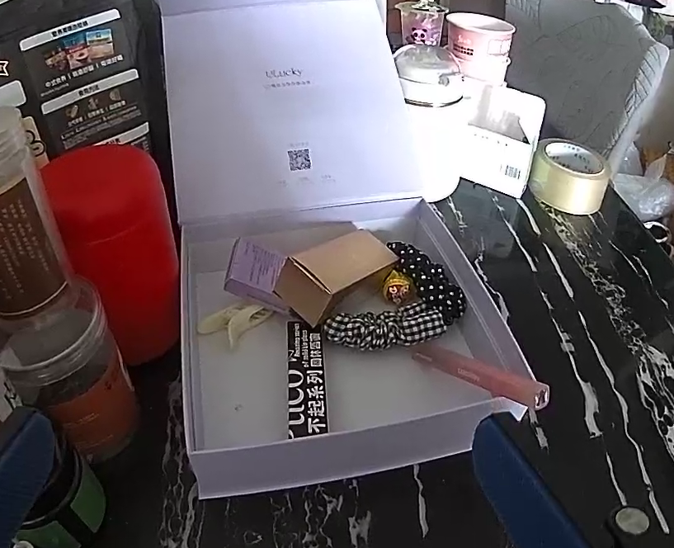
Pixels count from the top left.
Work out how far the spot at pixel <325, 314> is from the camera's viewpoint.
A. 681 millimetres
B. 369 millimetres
B
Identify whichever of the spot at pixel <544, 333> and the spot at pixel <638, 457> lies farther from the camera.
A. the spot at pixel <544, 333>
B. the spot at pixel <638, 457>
A
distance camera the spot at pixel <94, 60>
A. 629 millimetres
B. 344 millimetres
B
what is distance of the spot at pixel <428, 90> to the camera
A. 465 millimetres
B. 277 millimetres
A
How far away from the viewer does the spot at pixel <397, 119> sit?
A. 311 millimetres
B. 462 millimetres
B
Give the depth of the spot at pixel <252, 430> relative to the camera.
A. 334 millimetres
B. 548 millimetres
A
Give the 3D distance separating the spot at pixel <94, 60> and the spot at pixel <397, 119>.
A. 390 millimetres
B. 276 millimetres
B
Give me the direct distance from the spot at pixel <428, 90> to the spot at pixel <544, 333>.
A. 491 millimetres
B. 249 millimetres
B
